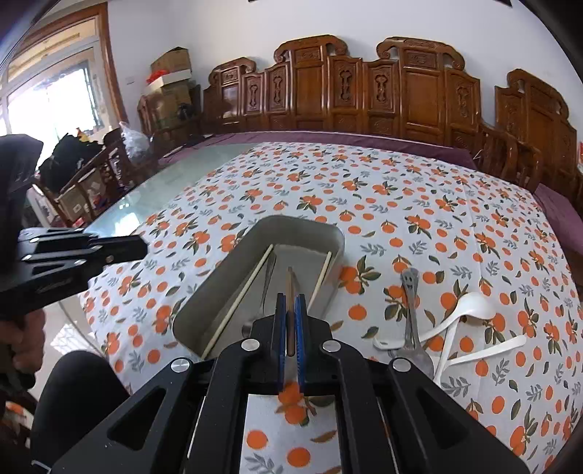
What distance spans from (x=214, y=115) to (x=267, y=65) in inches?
26.68

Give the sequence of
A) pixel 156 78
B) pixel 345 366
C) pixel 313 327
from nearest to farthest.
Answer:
pixel 345 366, pixel 313 327, pixel 156 78

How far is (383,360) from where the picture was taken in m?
0.193

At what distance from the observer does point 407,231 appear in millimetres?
326

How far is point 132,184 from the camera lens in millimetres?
1151

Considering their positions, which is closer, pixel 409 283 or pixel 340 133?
pixel 409 283

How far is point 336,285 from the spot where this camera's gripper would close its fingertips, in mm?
155

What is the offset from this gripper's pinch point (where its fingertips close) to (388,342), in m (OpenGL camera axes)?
(0.102, -0.065, -0.076)

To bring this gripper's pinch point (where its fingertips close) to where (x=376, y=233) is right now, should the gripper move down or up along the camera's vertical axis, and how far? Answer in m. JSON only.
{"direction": "up", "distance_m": 0.057}

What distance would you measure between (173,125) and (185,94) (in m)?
0.359

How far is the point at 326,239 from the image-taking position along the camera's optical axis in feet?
0.965

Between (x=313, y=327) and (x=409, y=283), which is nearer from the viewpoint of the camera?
(x=313, y=327)

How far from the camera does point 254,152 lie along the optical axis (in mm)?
724

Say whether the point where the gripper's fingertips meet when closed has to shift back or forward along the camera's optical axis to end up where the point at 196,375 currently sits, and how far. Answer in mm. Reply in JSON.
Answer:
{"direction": "back", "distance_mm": 64}

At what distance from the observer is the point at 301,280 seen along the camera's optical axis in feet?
0.939

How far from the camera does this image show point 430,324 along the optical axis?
0.684 feet

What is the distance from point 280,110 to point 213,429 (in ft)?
5.375

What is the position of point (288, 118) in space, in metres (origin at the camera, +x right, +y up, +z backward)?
(-0.013, 0.862, -1.349)

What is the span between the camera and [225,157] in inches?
29.40

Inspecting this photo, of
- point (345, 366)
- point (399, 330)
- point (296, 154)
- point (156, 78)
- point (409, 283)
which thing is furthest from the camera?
point (156, 78)

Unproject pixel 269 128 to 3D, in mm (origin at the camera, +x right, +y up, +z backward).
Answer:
(-153, 849, -1457)

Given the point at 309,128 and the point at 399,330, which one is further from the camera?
the point at 309,128

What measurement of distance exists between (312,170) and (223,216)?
0.248 m

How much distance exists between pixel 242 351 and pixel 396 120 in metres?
1.343

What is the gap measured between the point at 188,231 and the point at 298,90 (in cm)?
130.1

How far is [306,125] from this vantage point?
4.304 feet

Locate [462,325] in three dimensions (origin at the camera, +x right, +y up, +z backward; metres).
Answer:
(0.203, -0.093, -0.195)
